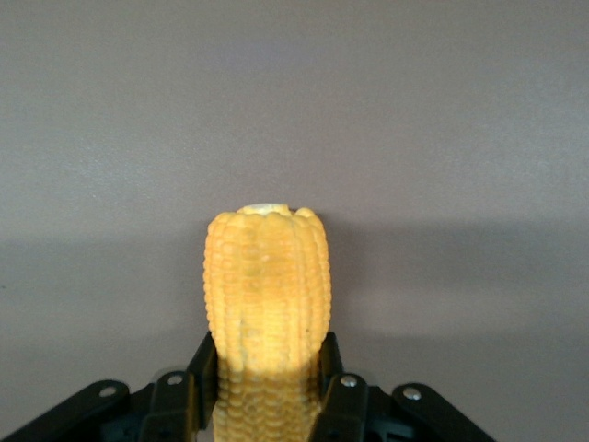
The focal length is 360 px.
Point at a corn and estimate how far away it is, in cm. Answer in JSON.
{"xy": [267, 261], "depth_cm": 13.2}
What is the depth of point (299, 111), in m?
0.17
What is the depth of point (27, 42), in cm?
17.0
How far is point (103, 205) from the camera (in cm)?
17.2
